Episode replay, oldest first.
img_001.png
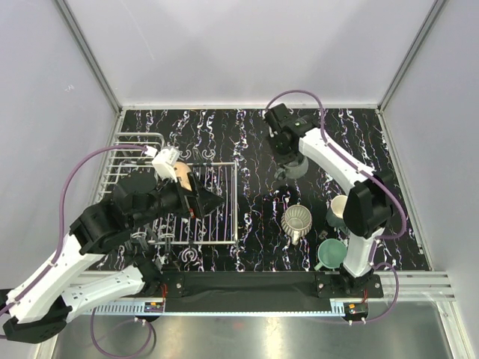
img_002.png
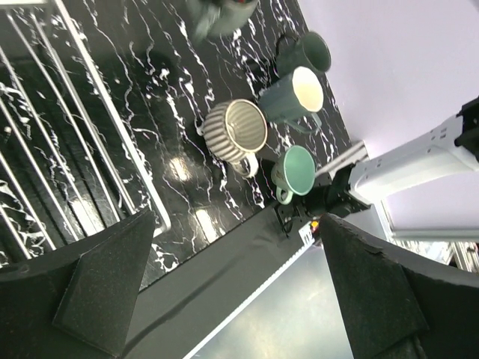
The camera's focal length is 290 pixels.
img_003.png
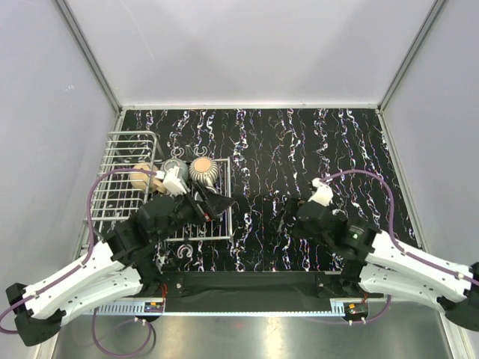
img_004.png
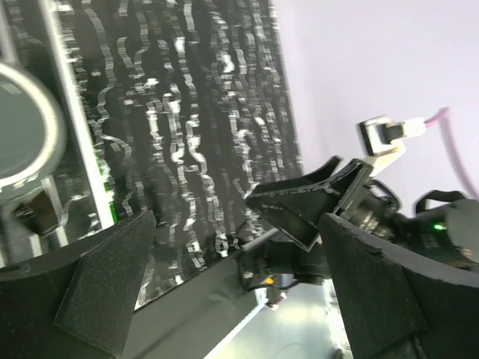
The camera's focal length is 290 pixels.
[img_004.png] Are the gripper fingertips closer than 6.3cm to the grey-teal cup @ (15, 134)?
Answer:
no
